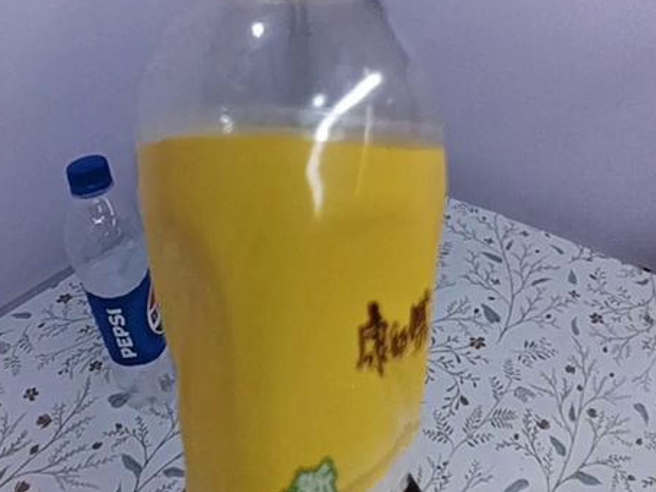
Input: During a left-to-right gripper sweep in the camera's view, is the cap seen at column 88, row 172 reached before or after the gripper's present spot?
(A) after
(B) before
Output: B
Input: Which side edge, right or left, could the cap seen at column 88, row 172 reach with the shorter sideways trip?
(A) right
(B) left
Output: B
